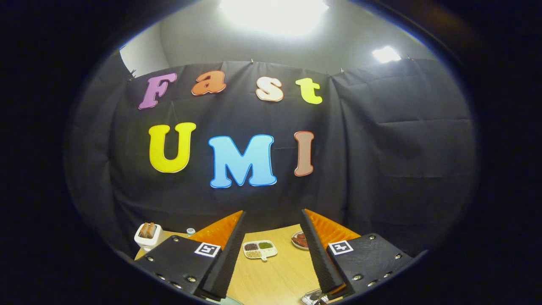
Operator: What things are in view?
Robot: Colourful letters, black curtain, table, toaster, divided dish, gripper fingers
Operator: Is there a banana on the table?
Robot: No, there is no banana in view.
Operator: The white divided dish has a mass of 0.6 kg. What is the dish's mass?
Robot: 0.6 kg
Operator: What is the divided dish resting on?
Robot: It is resting on a light wooden table.
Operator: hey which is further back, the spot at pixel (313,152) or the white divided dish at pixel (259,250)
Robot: The spot at pixel (313,152).
